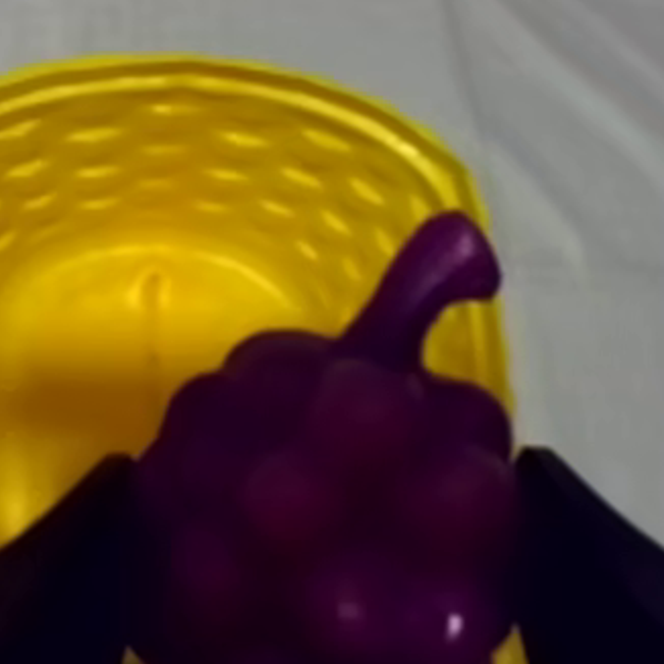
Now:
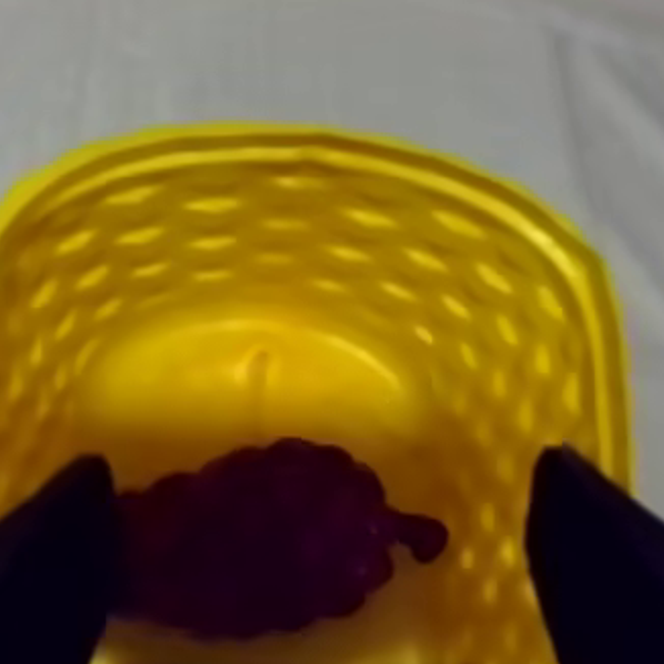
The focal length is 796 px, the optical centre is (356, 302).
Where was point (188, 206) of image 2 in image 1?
[70, 138]
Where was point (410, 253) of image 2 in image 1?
[285, 171]
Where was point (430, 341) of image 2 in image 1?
[314, 256]
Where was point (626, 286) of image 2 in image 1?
[513, 198]
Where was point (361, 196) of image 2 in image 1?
[234, 119]
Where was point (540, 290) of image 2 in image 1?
[411, 199]
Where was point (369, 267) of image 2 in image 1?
[248, 187]
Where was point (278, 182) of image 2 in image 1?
[153, 109]
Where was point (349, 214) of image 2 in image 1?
[224, 137]
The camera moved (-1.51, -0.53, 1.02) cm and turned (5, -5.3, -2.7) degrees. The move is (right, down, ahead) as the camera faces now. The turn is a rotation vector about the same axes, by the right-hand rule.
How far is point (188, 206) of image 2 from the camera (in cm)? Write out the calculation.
In image 1: (70, 138)
Lens distortion: too large to triangulate
Estimated depth ≈ 23.6 cm
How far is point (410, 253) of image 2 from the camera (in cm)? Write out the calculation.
In image 1: (285, 171)
Lens distortion: small
With the camera's turn undone = (285, 171) rotated by (-5, 5.3, 2.7) degrees = (364, 240)
Shift in x = 364 − 410 = -46 px
Pixels from centre = 364 − 356 = 8 px
Depth = (focal length × move right − pixels from centre × move ahead) ÷ shift = (796 × (-1.51) − 8 × 1.02) ÷ (-46) = (-1201.96 − 8.16) ÷ (-46) = -1210.12 ÷ (-46) = 26.3 cm
